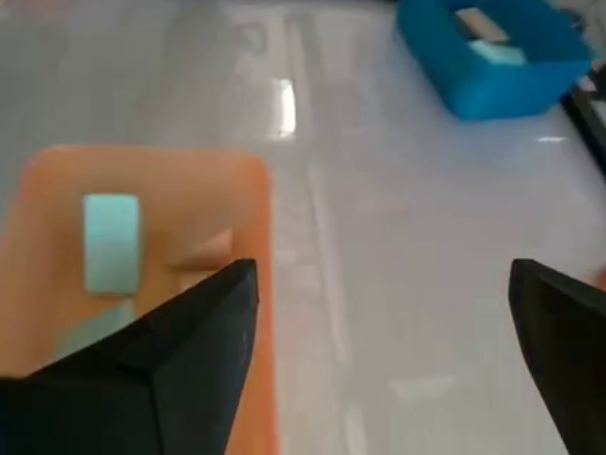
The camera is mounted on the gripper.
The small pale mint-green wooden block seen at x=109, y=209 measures 31 millimeters across.
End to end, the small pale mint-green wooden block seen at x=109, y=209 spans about 59 millimeters.
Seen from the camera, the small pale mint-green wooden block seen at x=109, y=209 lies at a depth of 271 millimeters.
